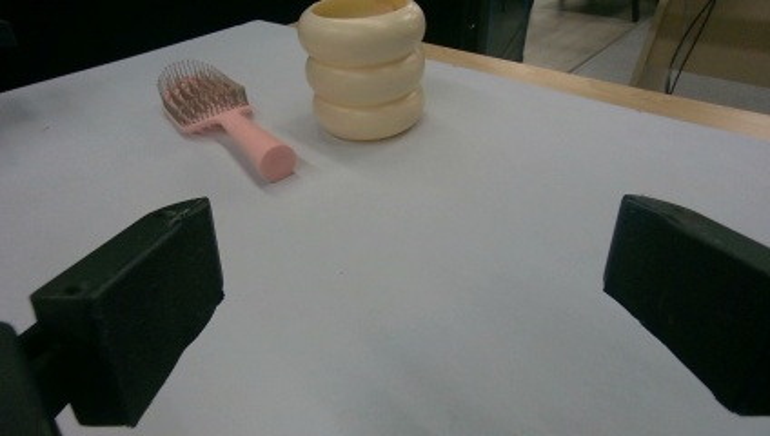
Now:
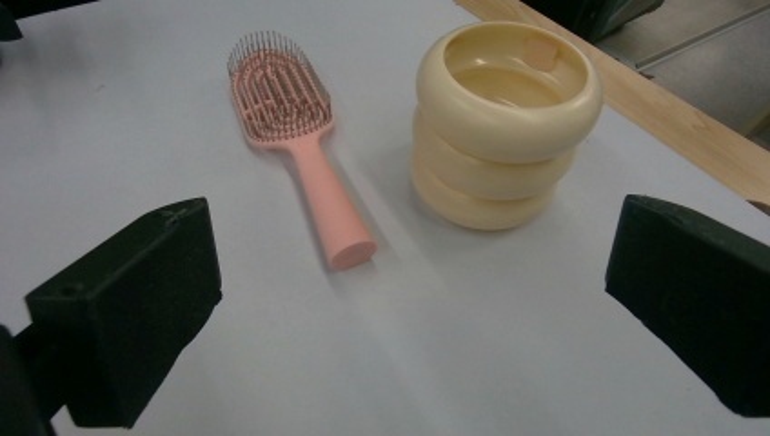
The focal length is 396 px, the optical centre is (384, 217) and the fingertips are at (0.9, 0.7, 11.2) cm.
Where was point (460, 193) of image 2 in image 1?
[355, 110]
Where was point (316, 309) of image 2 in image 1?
[255, 208]
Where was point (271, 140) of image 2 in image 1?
[201, 120]
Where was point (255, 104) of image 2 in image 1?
[184, 104]
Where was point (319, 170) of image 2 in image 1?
[242, 124]
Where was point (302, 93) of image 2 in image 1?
[220, 87]
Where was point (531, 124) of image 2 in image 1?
[381, 28]
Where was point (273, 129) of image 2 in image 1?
[201, 112]
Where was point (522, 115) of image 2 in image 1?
[372, 23]
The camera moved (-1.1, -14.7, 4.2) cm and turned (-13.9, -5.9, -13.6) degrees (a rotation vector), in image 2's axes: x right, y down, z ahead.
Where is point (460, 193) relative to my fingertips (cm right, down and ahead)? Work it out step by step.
In image 1: (355, 110)
Lens distortion: small
Corrected for the turn = (355, 110) rotated by (13.9, 5.9, 13.6) degrees = (436, -1)
Parallax in y = -1 - 193 = -194 px
Pixels from centre = -1 - 217 = -218 px
Depth = (focal length * move down - pixels from centre * move ahead) / parallax = (396 * (-14.7) - (-218) * 4.2) / (-194) = (-5821.2 - (-915.6)) / (-194) = -4905.6 / (-194) = 25.3 cm
Right of the camera = (x - centre x) * depth / focal length = (460 - 384) * 25.3 / 396 = 4.9 cm
Down from the camera = (y - centre y) * depth / focal length = (193 - 217) * 25.3 / 396 = -1.5 cm
Offset = (right, down, depth) - fingertips = (4.9, -1.5, 25.3) - (0.9, 0.7, 11.2) = (4.0, -2.2, 14.1) cm
Would the fingertips close on that exact spot? no
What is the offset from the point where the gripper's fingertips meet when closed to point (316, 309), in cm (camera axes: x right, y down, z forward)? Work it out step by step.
In image 1: (255, 208)
Lens distortion: small
Corrected for the turn = (255, 208) rotated by (13.9, 5.9, 13.6) degrees = (311, 85)
Parallax in y = 85 - 309 = -224 px
Pixels from centre = 85 - 217 = -132 px
Depth = (focal length * move down - pixels from centre * move ahead) / parallax = (396 * (-14.7) - (-132) * 4.2) / (-224) = (-5821.2 - (-554.4)) / (-224) = -5266.8 / (-224) = 23.5 cm
Right of the camera = (x - centre x) * depth / focal length = (316 - 384) * 23.5 / 396 = -4.0 cm
Down from the camera = (y - centre y) * depth / focal length = (309 - 217) * 23.5 / 396 = 5.5 cm
Offset = (right, down, depth) - fingertips = (-4.0, 5.5, 23.5) - (0.9, 0.7, 11.2) = (-4.9, 4.8, 12.3) cm
Would the fingertips close on that exact spot? no
